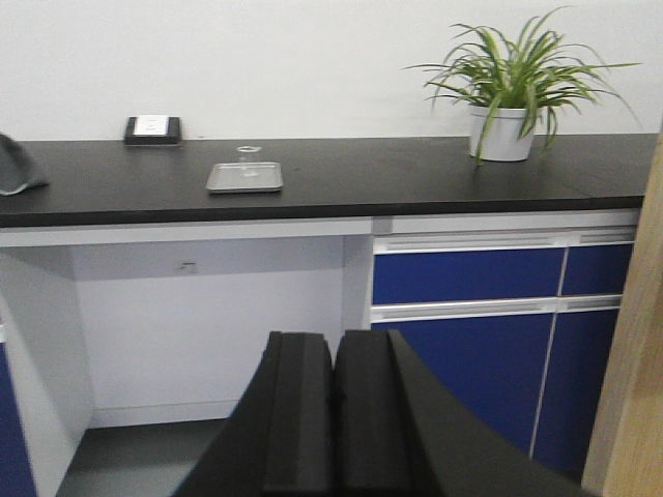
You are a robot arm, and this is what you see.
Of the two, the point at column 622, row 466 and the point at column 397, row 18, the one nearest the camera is the point at column 622, row 466.
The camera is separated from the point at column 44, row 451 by 1121mm.
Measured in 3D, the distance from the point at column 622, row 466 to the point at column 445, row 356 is 408mm.
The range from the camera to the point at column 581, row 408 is 1188mm.
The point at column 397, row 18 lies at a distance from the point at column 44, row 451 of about 1450mm.
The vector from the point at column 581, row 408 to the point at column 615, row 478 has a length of 165mm.
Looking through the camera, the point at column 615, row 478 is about 1058mm away.
